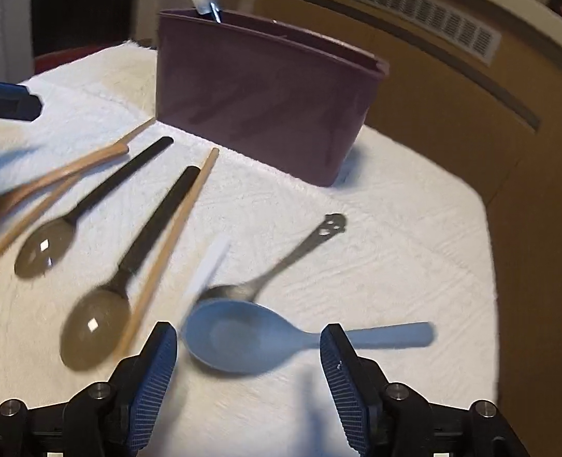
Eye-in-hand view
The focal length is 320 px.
**Question:** Depth estimate for the spot at pixel (x=126, y=246), please. (Unit: inches) Leave out the unit.
**Answer:** 6.7

**Question:** quick q: the spot at pixel (x=17, y=37) under 11 inches from the cam? Yes or no?
**Answer:** no

**Question:** What's the distance to the spot at pixel (x=260, y=370) from the camera position? (Unit: inches) Leave out the unit.
**Answer:** 5.7

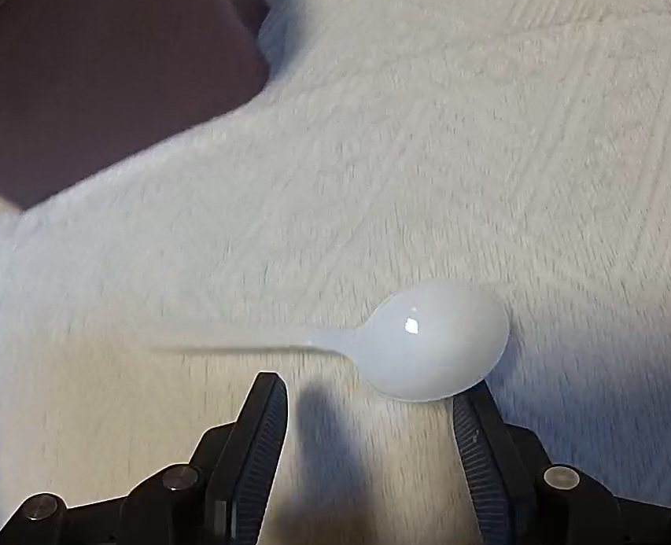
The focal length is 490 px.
**Question:** Depth estimate for the spot at pixel (x=337, y=34), please. (Unit: inches) Leave out the unit.
**Answer:** 7.8

**Question:** quick q: the spot at pixel (x=303, y=112) under 10 inches from the cam? Yes or no?
**Answer:** yes

**Question:** What's the distance to the spot at pixel (x=337, y=171) from the camera position? (Unit: inches) Leave out the unit.
**Answer:** 6.7

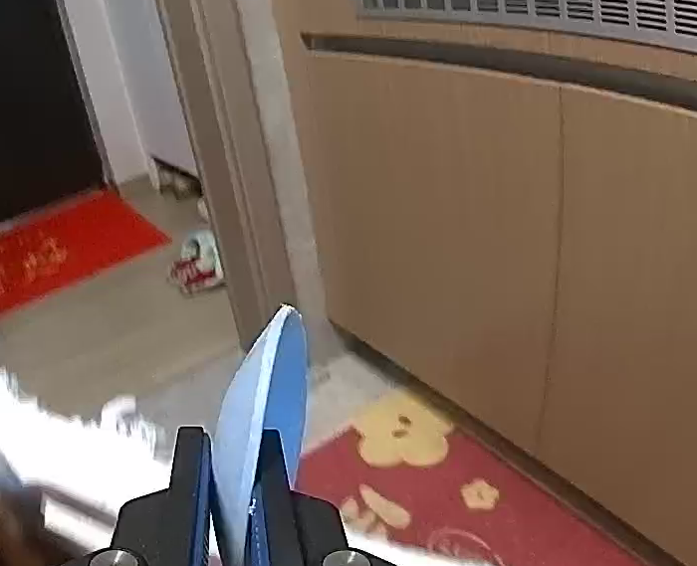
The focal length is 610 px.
**Question:** Depth estimate for the spot at pixel (x=305, y=302), please. (Unit: inches) Leave out the unit.
**Answer:** 44.7

**Question:** quick q: the spot at pixel (x=41, y=488) under 10 inches from the cam? Yes or no?
**Answer:** yes

**Question:** What's the distance to the spot at pixel (x=84, y=64) from the camera position? (Unit: inches) Leave out the unit.
**Answer:** 77.1

